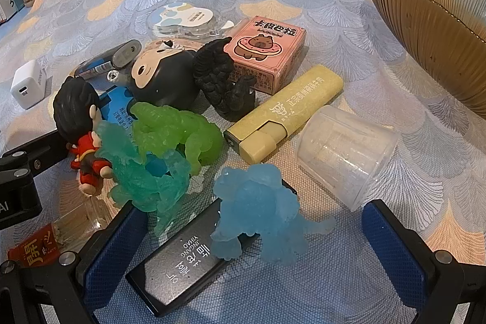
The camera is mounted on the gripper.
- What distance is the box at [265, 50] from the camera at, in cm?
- Roughly 15 centimetres.
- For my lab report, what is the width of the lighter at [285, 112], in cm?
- Looks like 2 centimetres.
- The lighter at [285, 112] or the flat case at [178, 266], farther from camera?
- That's the lighter.
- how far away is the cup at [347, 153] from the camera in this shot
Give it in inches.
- 5 inches.
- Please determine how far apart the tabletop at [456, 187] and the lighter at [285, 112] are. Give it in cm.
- I'd say 12 centimetres.
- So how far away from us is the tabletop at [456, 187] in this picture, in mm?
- It's about 113 millimetres away.
